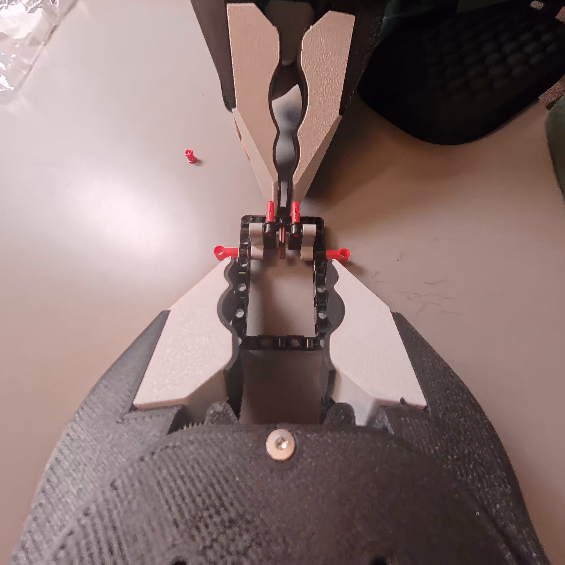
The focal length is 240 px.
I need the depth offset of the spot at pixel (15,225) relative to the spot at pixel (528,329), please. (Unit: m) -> Roughly 0.048 metres.
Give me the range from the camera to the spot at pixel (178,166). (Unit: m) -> Roughly 0.201 metres.
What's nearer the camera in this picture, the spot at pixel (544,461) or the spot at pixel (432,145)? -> The spot at pixel (544,461).
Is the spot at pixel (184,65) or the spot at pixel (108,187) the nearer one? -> The spot at pixel (108,187).
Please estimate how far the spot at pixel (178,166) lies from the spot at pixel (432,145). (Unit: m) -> Roughly 0.210 metres.
